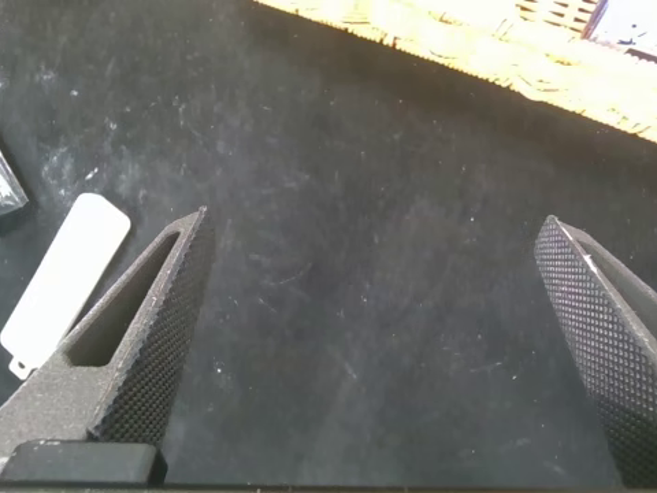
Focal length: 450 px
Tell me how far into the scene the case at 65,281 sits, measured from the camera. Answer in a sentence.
The depth at the case at 65,281 is 302 millimeters.

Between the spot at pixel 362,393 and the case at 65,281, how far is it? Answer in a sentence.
The segment joining the case at 65,281 and the spot at pixel 362,393 has a length of 210 millimeters.

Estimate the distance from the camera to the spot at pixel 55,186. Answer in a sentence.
Looking through the camera, the spot at pixel 55,186 is about 312 millimeters away.

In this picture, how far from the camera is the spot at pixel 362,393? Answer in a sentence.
The distance from the camera to the spot at pixel 362,393 comes out to 265 millimeters.

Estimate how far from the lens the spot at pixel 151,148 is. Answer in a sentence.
Along the camera's viewing axis, the spot at pixel 151,148 is 294 millimeters out.

